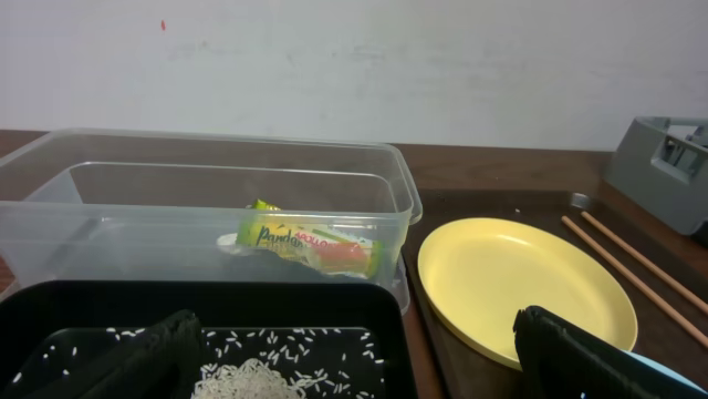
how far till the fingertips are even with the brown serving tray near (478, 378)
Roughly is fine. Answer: About 11 cm.
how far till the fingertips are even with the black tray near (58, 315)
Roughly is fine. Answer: About 12 cm.
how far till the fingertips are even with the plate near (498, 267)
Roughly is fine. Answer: About 22 cm.
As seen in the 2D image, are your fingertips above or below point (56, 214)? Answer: The fingertips appear below point (56, 214) in the 2D image.
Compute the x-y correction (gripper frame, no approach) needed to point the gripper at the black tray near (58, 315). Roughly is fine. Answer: You'd move 22 cm left and 12 cm down.
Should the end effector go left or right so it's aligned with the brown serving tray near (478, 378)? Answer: The answer is right.
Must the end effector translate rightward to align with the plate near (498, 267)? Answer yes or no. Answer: yes
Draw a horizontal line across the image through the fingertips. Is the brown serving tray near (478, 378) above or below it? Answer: The brown serving tray near (478, 378) appears below the fingertips in the image.
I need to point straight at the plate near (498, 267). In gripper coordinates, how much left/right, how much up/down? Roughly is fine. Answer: Go 14 cm right and 15 cm down.
